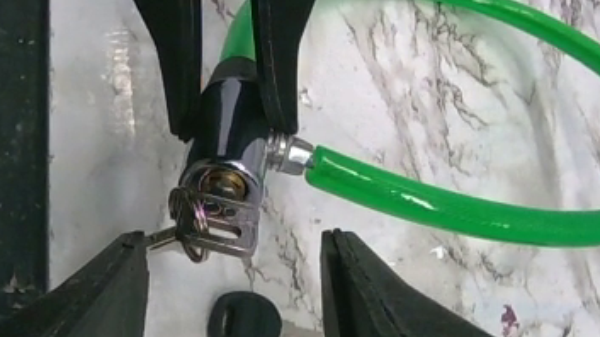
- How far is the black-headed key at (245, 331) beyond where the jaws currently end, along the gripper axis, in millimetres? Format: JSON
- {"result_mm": 37}
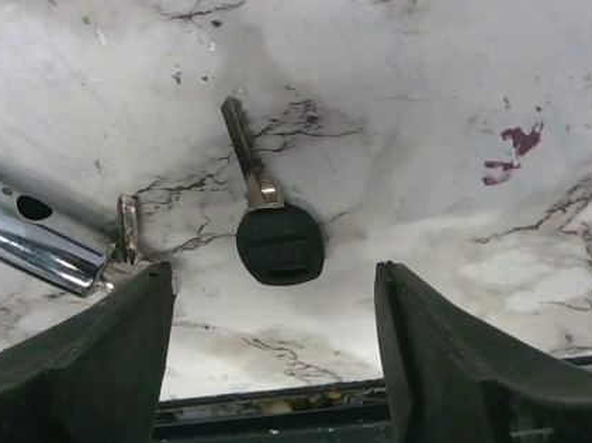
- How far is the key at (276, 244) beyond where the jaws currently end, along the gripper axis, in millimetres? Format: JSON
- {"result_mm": 19}
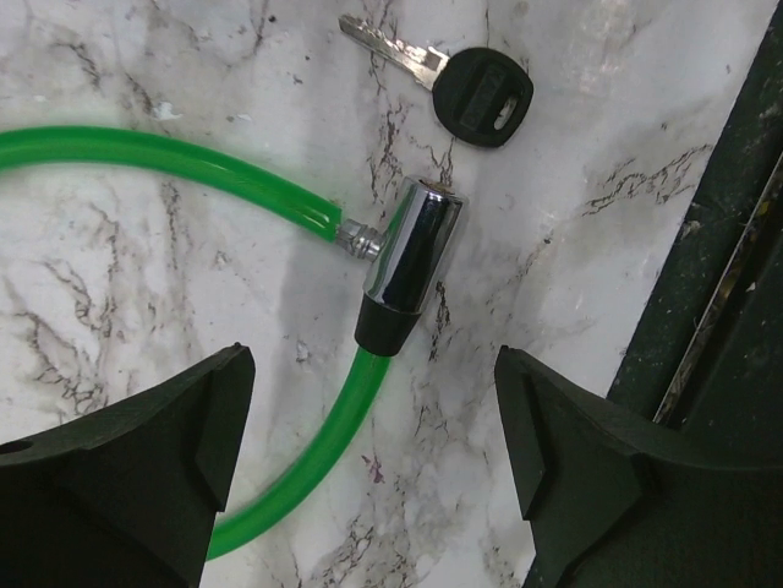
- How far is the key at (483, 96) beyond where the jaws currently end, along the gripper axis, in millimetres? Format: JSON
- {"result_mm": 59}
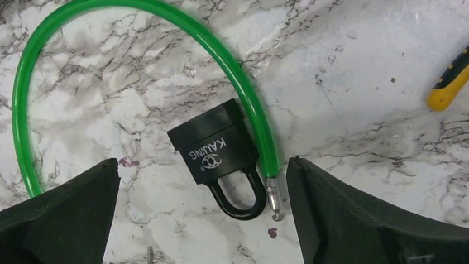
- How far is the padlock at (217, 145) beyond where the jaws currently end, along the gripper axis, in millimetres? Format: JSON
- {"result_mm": 55}
